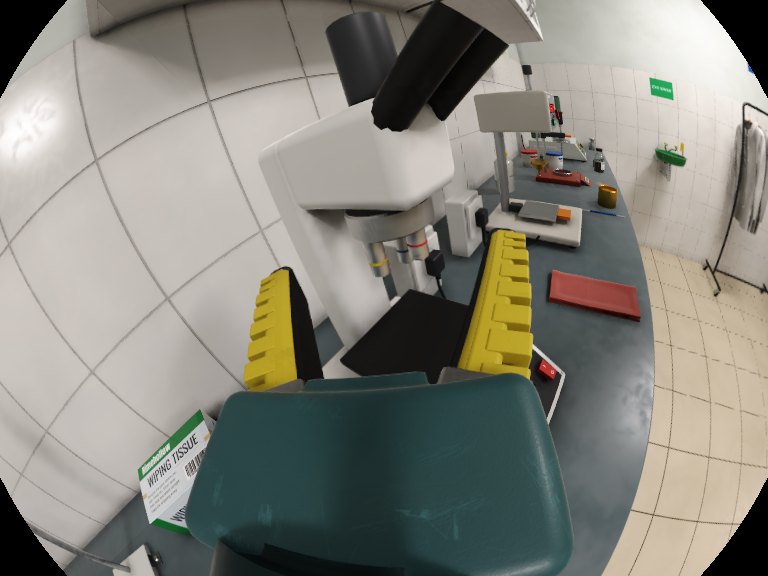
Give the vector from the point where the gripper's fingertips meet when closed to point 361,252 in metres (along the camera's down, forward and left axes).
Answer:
(-0.027, 0.134, 0.027)

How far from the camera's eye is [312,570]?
20 millimetres

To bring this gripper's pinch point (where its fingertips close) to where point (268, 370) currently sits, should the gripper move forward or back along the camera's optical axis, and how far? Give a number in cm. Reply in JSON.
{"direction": "back", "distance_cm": 6.5}

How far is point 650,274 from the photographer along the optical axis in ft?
4.146

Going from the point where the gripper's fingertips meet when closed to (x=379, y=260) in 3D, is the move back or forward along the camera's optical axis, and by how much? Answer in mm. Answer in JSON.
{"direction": "forward", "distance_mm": 63}

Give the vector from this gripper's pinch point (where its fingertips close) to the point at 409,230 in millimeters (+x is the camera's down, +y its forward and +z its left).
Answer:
(-28, 29, -14)

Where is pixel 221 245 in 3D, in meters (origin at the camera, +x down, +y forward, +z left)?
(-0.069, 0.360, 0.266)

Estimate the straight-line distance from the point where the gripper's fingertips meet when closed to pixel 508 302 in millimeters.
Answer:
74

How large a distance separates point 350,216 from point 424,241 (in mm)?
57

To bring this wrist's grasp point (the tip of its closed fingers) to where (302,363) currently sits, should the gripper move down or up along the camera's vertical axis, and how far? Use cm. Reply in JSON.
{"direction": "down", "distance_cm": 3.6}

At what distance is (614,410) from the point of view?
227 millimetres

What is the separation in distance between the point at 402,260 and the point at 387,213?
0.256ft

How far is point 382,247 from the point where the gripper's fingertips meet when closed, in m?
0.064

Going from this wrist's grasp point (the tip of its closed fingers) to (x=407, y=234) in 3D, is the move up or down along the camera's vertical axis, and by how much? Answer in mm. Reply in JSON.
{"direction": "up", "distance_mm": 25}

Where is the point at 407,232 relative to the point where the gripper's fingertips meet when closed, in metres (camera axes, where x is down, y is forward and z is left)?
(-0.027, 0.030, -0.012)

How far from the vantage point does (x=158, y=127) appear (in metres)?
0.222

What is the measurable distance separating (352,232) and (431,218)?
0.191ft

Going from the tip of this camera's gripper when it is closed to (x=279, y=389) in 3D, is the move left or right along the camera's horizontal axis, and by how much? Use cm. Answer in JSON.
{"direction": "left", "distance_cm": 3.3}

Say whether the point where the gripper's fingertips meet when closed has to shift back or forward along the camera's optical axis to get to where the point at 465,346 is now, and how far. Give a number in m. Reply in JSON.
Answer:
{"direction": "back", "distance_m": 0.070}

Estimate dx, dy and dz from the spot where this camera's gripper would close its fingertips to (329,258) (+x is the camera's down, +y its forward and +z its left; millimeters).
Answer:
(-18, 105, 56)
